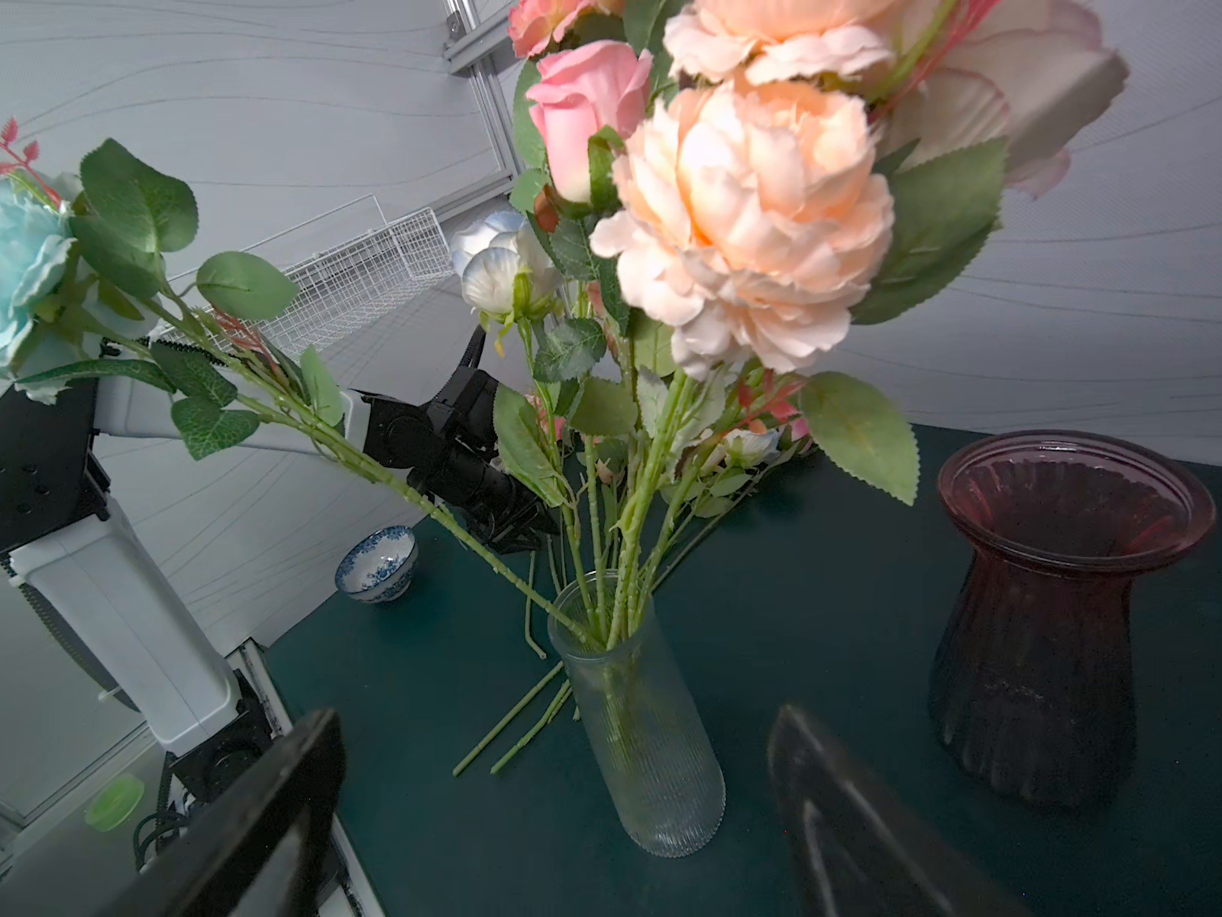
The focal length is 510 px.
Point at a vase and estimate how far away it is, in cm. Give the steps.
Position in the image: (1074, 510)
Endpoints: (981, 779), (1097, 436)
Apparent size = sqrt((1097 - 981)**2 + (779 - 436)**2) = 362 px
True size ~ 21.9 cm
Depth = focal length * true size / apparent size = 510 * 21.9 / 362 = 30.9 cm
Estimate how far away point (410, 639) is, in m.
0.647
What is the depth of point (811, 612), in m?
0.499
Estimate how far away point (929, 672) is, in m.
0.422
